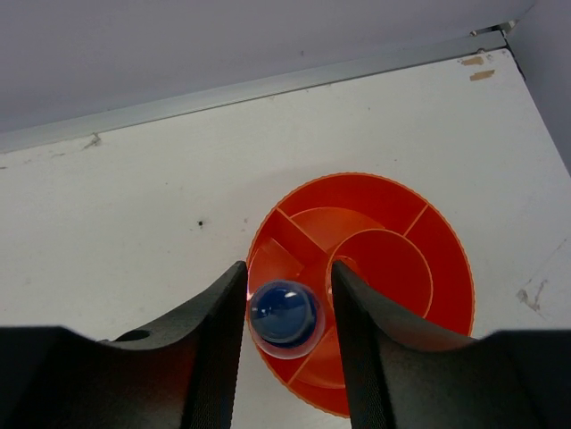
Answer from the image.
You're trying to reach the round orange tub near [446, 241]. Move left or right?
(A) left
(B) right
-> (B)
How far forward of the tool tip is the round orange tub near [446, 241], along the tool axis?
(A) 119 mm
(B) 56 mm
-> (B)
